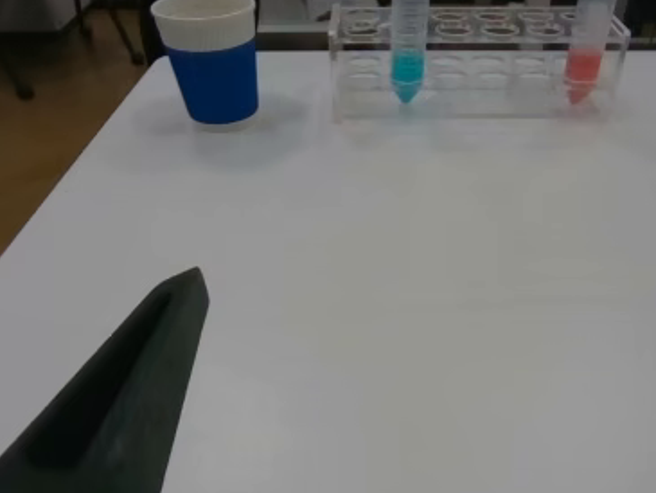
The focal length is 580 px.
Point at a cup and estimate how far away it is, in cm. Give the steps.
Pixel: (193, 38)
Edges: (171, 61), (254, 58)
Size in the image = sqrt((254 - 171)^2 + (61 - 58)^2) = 83 px
Physical size ≈ 6.2 cm
Depth = focal length * physical size / size in the image = 580 * 6.2 / 83 = 43.3 cm
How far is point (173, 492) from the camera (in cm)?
24.7
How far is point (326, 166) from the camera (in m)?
0.44
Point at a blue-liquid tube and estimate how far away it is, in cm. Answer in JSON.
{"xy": [408, 81], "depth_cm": 47.8}
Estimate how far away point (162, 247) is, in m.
0.37
